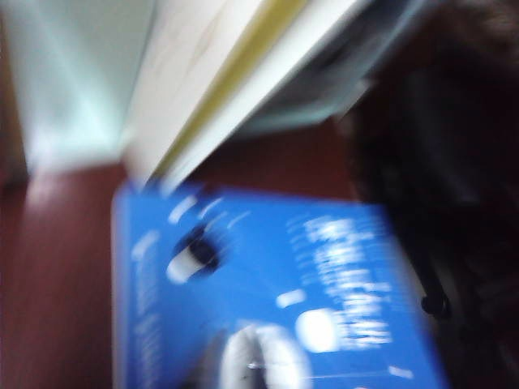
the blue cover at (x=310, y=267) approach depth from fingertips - 15 centimeters
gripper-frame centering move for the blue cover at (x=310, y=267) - 4 centimeters to the right, 10 centimeters down
